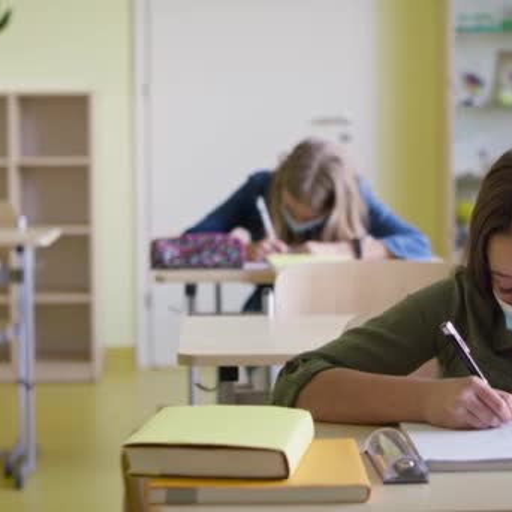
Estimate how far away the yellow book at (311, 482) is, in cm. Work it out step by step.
Edges: (145, 482), (369, 479)
Physical size ≈ 20.9 cm
Apparent size = √((369 - 145)² + (482 - 479)²) = 224 px
Focal length ≈ 1440 px
Depth = focal length · physical size / apparent size = 1440 · 20.9 / 224 = 134.4 cm
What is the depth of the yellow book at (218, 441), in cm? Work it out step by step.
Edges: (126, 439), (310, 444)
Physical size ≈ 17.4 cm
Apparent size = √((310 - 126)² + (444 - 439)²) = 184 px
Depth = focal length · physical size / apparent size = 1440 · 17.4 / 184 = 136.2 cm
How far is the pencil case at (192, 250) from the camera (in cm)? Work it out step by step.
Edges: (150, 250), (246, 250)
Physical size ≈ 28.0 cm
Apparent size = 246 - 150 = 96 px
Depth = focal length · physical size / apparent size = 1440 · 28.0 / 96 = 420.0 cm
